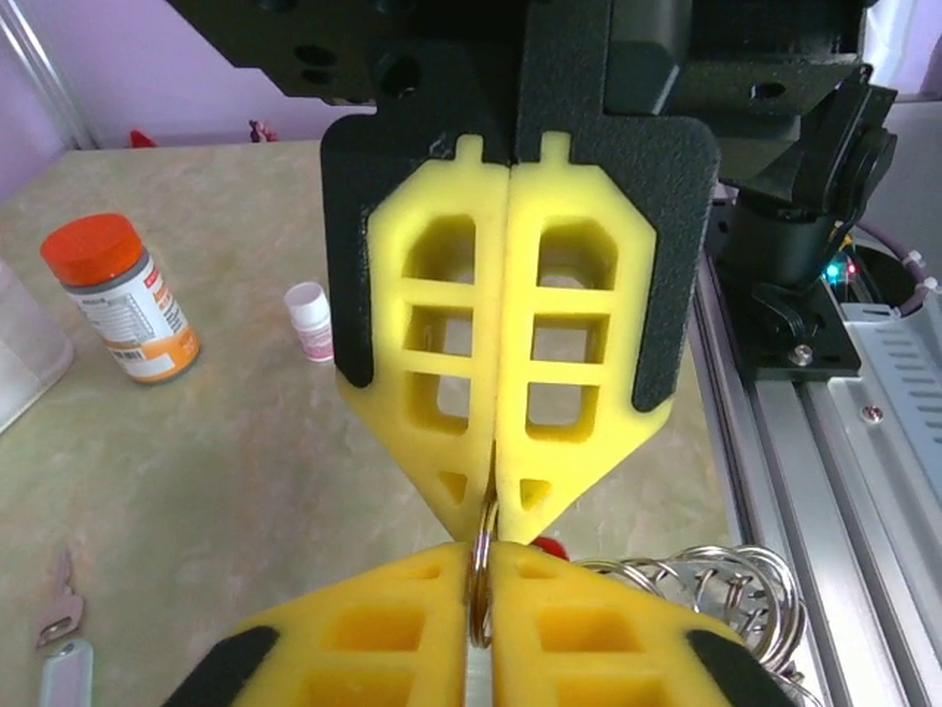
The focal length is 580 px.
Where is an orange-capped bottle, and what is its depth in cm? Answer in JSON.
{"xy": [125, 295], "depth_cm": 35.5}
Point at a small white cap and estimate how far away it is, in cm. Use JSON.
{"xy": [309, 320], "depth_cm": 38.2}
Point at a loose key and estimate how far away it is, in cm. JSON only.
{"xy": [59, 611], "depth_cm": 29.1}
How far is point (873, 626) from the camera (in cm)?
25.5
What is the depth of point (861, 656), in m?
0.247
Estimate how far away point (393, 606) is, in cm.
7.1
